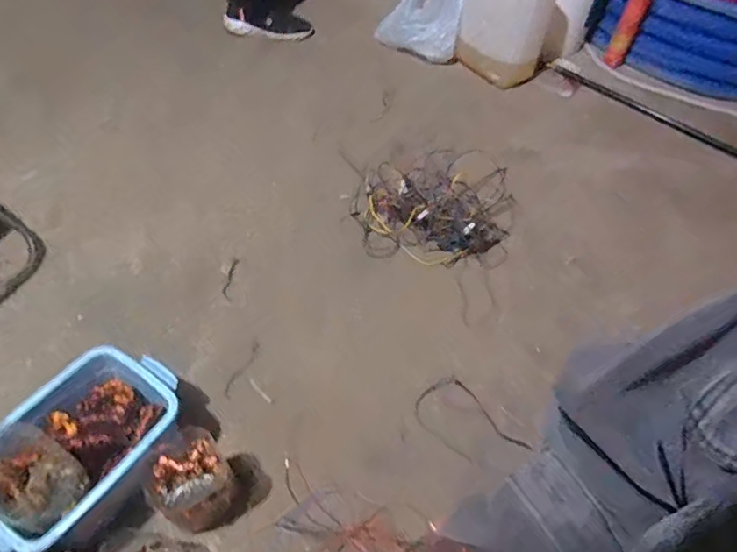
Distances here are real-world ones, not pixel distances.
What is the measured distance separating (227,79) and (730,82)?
63.68 inches

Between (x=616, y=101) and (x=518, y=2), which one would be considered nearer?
(x=518, y=2)

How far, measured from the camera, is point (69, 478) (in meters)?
0.676

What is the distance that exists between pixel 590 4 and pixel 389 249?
3.435 ft

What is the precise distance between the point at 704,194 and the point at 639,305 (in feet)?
1.624

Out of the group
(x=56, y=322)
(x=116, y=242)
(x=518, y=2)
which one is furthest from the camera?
(x=518, y=2)

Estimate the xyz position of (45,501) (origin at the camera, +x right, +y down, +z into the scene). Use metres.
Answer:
(-0.429, 0.300, 0.650)

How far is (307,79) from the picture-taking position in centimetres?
162.9

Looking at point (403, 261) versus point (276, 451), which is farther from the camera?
point (403, 261)

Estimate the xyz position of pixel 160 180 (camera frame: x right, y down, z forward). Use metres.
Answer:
(-0.571, -0.263, 1.343)

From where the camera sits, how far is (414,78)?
5.240ft

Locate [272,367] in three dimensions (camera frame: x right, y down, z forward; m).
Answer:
(-0.187, 0.179, 0.954)

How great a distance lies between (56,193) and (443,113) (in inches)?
44.91

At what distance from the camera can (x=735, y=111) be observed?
1593mm

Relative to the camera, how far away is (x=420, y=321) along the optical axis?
1.012 meters

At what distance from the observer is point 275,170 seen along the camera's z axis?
1357 millimetres

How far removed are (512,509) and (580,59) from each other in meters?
1.667

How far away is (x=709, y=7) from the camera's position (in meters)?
1.507

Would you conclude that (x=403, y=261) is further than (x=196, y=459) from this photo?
Yes

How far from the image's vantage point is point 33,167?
1245 mm

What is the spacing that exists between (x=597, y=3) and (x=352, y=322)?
50.16 inches

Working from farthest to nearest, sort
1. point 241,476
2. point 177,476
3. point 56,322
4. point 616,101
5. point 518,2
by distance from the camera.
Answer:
point 616,101 → point 518,2 → point 56,322 → point 241,476 → point 177,476

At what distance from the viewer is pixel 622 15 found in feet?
5.054
